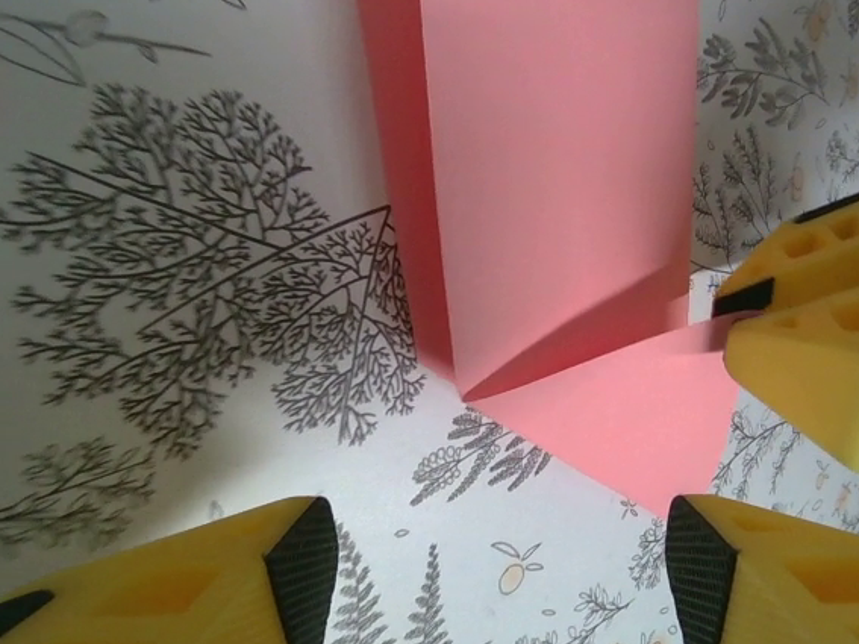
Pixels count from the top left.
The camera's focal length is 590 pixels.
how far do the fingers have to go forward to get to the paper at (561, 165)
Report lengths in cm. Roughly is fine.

6

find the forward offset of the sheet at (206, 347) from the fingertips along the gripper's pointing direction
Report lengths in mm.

17

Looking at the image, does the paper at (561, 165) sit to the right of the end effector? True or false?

True.

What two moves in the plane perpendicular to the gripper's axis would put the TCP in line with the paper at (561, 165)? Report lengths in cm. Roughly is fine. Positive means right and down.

[1, -4]

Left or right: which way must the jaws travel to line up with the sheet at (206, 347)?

left

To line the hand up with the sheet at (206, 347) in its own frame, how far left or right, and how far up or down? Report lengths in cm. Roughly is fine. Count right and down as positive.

[-5, -2]

